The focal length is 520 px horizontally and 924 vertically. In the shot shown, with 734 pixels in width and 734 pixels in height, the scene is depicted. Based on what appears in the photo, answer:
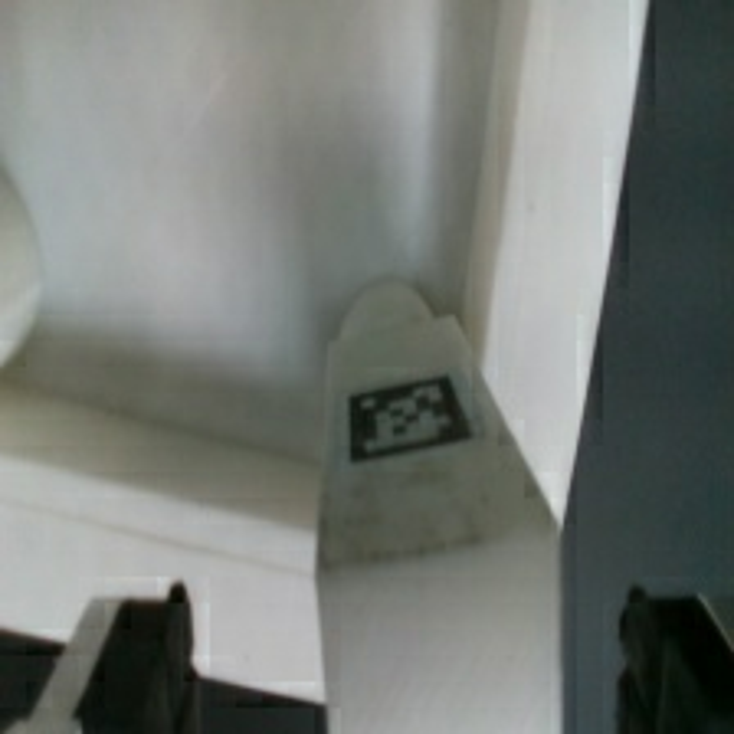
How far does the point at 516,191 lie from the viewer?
123mm

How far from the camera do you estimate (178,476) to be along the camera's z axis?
0.446ft

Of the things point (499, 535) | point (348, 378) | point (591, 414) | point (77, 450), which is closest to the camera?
point (499, 535)

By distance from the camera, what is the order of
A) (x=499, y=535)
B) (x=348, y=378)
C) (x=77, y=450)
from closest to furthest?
(x=499, y=535)
(x=348, y=378)
(x=77, y=450)

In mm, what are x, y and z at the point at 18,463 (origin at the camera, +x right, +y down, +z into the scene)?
(-86, 14, 126)

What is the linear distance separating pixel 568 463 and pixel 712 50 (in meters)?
0.081

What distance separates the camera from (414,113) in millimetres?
144

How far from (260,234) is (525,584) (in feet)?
0.334

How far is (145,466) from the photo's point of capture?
13.7 cm

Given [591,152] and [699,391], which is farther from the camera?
[699,391]

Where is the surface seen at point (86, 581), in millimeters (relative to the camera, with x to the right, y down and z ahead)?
(-72, 31, 131)

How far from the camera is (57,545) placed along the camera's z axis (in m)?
0.129

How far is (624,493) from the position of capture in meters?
0.168

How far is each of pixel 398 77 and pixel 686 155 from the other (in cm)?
8.6

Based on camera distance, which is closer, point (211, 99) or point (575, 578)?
point (211, 99)

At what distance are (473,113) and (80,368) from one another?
0.388ft

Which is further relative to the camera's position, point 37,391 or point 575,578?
point 575,578

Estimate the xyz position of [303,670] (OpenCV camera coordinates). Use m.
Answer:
(-0.018, 0.046, 0.138)

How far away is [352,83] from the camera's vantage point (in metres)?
0.142

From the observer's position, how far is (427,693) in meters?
0.068

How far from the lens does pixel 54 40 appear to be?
135 mm

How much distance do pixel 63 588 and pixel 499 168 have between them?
0.124m

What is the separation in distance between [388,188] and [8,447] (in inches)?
4.11
